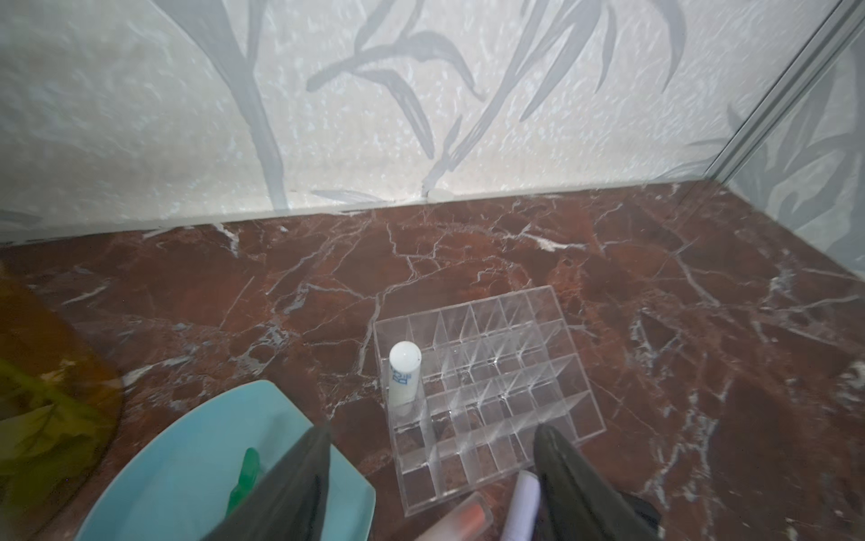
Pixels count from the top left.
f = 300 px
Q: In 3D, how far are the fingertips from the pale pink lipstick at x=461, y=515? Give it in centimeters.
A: 13.7
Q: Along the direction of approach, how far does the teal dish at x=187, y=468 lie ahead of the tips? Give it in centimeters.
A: 6.1
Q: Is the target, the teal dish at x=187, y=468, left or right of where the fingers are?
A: left
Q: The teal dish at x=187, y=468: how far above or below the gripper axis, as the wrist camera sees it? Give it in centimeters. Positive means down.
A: +11.3
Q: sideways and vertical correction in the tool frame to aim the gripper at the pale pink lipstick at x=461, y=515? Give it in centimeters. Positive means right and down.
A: +1.9, +12.8
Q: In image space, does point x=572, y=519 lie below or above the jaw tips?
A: below
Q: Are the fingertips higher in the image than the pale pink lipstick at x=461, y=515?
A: yes
